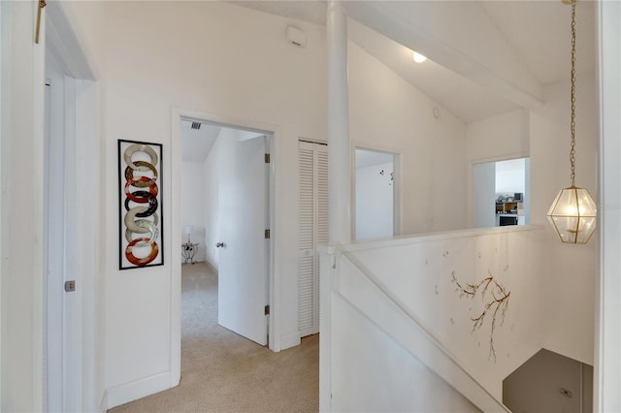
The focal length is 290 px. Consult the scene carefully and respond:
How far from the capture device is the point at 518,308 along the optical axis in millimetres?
2967

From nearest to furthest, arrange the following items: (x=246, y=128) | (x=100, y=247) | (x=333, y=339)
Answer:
(x=333, y=339)
(x=100, y=247)
(x=246, y=128)

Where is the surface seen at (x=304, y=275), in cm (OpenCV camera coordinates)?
(-6, 69, 294)

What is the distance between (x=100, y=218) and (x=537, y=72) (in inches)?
167

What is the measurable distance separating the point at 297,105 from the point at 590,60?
9.46 feet

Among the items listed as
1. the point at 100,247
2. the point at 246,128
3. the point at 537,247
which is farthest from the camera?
the point at 537,247

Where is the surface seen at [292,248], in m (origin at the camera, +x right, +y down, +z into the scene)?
(-0.17, 0.40, 2.82)

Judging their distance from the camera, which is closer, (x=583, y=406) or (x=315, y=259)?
(x=315, y=259)

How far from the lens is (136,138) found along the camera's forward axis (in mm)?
2047

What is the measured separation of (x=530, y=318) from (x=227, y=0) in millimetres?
4237

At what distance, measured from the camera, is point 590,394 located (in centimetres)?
374

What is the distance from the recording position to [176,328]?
7.19ft

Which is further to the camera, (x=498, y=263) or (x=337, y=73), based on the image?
(x=498, y=263)

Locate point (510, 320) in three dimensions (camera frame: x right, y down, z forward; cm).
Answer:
(195, 111, 288)

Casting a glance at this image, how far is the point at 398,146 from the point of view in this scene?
12.2 ft

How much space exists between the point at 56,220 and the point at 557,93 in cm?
462

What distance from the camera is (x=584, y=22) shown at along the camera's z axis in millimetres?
2492

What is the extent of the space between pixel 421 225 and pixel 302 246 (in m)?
1.85

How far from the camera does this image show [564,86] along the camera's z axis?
323 centimetres

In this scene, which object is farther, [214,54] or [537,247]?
[537,247]

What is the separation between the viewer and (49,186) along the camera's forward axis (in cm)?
152

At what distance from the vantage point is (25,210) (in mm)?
711

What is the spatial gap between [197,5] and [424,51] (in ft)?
5.85
